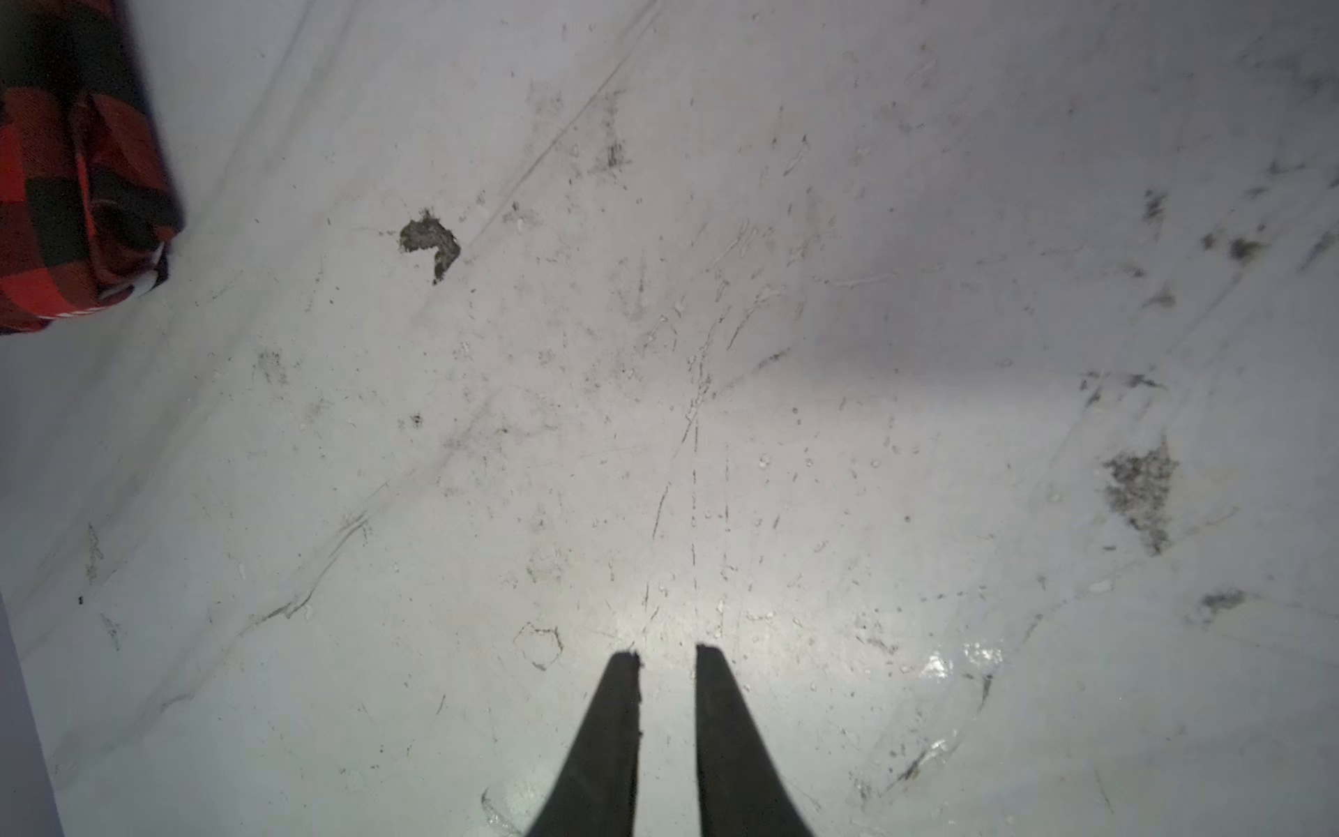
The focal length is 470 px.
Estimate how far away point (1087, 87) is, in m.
0.122
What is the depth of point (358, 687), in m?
0.252
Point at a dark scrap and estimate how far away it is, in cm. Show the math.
Location: (429, 243)
Edges: (409, 222), (450, 266)
Apparent size = sqrt((450 - 409)^2 + (266 - 222)^2) = 60 px
True size ≈ 2.7 cm
Distance = focal length * true size / apparent size = 470 * 2.7 / 60 = 21.1 cm
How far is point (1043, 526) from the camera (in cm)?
13.8
